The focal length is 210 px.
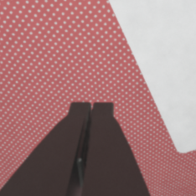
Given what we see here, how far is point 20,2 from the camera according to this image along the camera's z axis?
1074 millimetres

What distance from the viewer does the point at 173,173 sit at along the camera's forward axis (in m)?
1.992

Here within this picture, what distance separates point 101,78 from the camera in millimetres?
1359

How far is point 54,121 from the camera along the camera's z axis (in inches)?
63.98
